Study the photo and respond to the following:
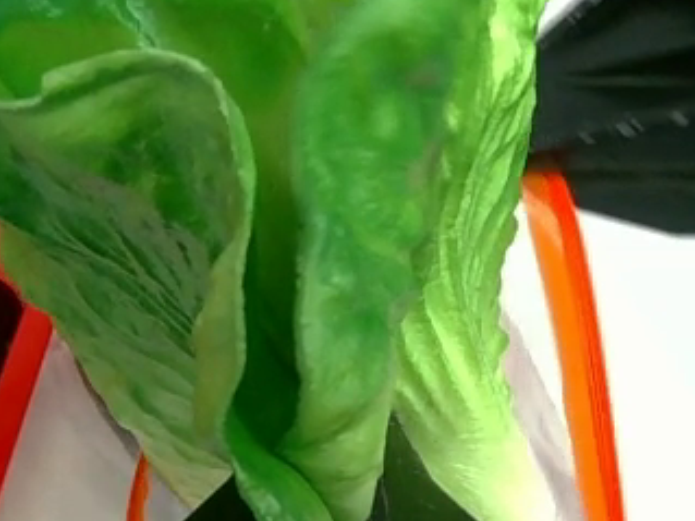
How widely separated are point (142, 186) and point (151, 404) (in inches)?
1.79

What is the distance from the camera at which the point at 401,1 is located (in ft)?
0.313

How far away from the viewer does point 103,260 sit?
0.109 meters

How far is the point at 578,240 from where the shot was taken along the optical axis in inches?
7.90

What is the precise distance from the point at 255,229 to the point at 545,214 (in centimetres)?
12.1

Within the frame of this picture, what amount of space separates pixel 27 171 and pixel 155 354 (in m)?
0.030

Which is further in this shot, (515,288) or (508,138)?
(515,288)

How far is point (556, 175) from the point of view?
0.196 metres

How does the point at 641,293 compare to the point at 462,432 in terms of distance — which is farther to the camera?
the point at 641,293

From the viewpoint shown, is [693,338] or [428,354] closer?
[428,354]

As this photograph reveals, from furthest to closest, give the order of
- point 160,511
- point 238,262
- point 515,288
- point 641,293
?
point 641,293 > point 515,288 > point 160,511 > point 238,262

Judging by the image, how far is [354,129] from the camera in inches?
3.43

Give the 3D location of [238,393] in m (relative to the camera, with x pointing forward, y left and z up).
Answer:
(0.089, 0.012, -0.014)

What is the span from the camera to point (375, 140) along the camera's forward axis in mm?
89

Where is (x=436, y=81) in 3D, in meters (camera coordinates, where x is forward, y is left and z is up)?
(0.097, -0.010, 0.020)

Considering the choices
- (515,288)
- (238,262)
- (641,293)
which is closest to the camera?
(238,262)

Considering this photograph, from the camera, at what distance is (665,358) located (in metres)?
0.588

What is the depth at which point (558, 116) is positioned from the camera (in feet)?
0.636

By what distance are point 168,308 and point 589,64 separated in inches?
5.26

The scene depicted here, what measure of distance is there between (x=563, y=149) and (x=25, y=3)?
0.124m

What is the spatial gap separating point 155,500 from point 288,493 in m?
0.335

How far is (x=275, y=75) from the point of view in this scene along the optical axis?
3.78 inches

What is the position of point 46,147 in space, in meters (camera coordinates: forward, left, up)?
(0.095, 0.033, 0.012)
